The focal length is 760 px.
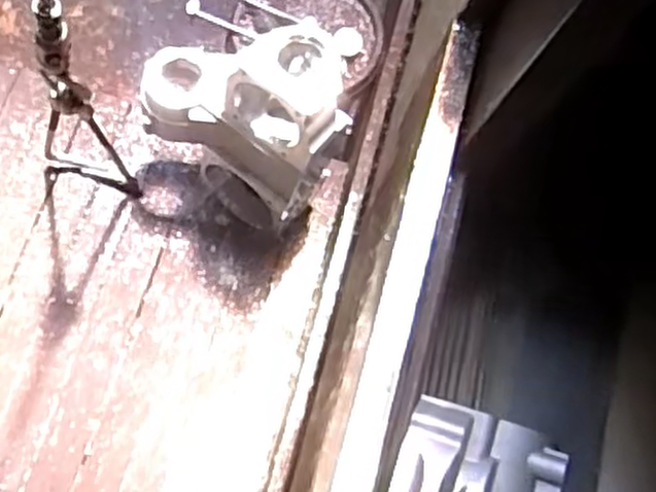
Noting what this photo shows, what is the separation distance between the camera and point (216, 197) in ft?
4.663

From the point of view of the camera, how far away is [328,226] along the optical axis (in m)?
1.473

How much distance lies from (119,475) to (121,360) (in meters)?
0.196

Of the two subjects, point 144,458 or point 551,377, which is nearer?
point 551,377

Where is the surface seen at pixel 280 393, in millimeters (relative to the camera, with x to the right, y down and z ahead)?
(-89, 265, 1378)

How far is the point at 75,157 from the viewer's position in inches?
55.25

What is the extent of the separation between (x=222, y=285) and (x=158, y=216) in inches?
7.19

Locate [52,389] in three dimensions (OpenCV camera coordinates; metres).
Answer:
(-0.484, 0.257, 1.274)

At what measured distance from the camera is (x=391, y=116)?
156.0 centimetres

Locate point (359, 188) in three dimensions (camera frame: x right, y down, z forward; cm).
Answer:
(5.0, -10.1, 138.5)

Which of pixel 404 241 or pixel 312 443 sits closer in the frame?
pixel 404 241

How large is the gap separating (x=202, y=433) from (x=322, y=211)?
0.478m

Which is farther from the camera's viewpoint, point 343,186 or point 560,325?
point 343,186

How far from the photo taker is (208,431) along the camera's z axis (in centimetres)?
132.6

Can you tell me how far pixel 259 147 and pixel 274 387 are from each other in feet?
1.487

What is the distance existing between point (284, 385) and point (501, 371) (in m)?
0.406

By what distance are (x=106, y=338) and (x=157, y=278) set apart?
5.75 inches

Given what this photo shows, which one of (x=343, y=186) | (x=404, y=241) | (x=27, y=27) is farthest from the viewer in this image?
(x=27, y=27)

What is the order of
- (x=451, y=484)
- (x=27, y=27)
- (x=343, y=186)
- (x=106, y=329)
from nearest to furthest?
(x=451, y=484) < (x=106, y=329) < (x=343, y=186) < (x=27, y=27)

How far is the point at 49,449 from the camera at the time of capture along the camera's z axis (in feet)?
4.091

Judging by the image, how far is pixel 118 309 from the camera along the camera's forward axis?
1.343 m

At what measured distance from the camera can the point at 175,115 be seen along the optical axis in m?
1.204

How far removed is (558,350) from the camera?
1.097m
